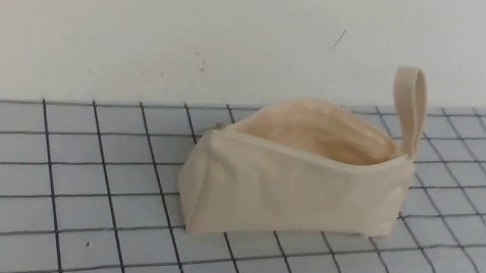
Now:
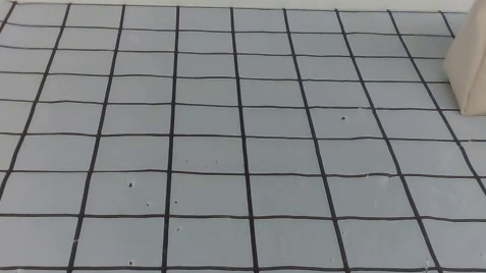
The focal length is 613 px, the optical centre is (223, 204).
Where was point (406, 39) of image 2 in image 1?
[153, 140]
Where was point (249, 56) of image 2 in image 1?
[5, 166]
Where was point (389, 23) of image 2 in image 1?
[140, 121]
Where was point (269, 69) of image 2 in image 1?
[24, 184]
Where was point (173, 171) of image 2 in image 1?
out of view
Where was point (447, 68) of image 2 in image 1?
[179, 187]
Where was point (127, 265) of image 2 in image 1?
out of view
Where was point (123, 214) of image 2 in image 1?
out of view
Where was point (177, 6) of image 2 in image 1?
out of view
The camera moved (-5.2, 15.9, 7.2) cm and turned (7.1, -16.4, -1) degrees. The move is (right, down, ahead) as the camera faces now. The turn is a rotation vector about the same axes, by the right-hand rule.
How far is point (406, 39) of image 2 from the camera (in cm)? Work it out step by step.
Same point in image 1: (153, 140)
Lens distortion: small
With the camera's turn undone = (153, 140) rotated by (-7.1, 16.4, 1) degrees = (330, 217)
Disparity in y = 217 - 39 = 178 px
Pixels from centre = 217 - 204 = 13 px
Depth = (focal length · move down - pixels from centre · move ahead) / disparity = (613 · 15.9 - 13 · 7.2) / 178 = (9746.7 - 93.6) / 178 = 9653.1 / 178 = 54.2 cm
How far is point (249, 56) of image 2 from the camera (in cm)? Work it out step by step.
Same point in image 1: (5, 166)
Lens distortion: small
With the camera's turn undone = (5, 166) rotated by (-7.1, 16.4, 1) degrees = (189, 240)
Disparity in y = 240 - 56 = 184 px
Pixels from centre = 240 - 204 = 36 px
Depth = (focal length · move down - pixels from centre · move ahead) / disparity = (613 · 15.9 - 36 · 7.2) / 184 = (9746.7 - 259.2) / 184 = 9487.5 / 184 = 51.6 cm
